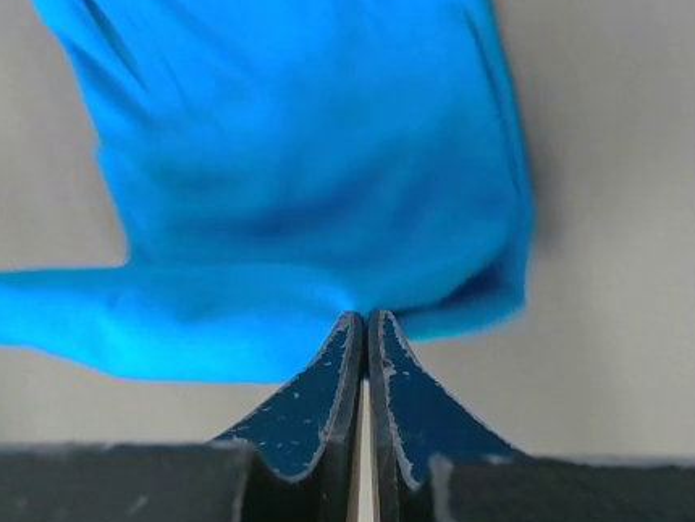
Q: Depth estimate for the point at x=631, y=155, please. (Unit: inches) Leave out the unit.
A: 9.1
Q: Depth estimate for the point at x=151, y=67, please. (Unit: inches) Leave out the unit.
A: 13.0
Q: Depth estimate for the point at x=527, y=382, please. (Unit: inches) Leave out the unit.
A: 10.9
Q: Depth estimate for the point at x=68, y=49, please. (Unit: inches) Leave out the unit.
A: 14.0
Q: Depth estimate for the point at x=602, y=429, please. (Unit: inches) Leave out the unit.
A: 10.4
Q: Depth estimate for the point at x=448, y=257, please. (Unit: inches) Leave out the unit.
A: 9.8
